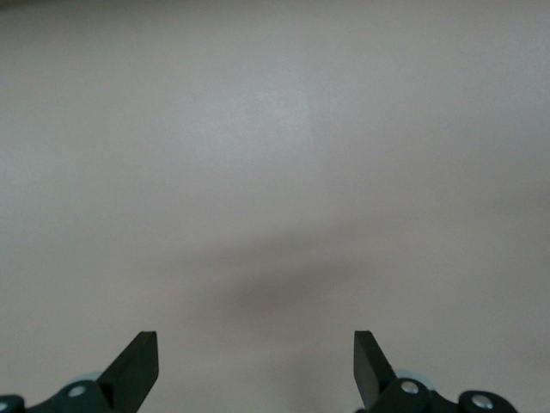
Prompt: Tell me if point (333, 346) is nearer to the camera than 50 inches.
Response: Yes

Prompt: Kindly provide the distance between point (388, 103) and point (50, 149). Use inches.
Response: 23.5 inches

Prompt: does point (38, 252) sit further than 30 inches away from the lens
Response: No

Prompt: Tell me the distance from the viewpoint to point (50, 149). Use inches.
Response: Estimated at 22.8 inches.

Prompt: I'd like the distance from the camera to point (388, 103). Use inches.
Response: Point (388, 103) sits about 22.7 inches away.

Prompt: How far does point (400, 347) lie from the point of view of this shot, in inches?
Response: Roughly 25.0 inches.

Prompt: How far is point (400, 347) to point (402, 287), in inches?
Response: Just about 4.7 inches.

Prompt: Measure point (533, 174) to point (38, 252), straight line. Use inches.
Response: It's about 35.8 inches.

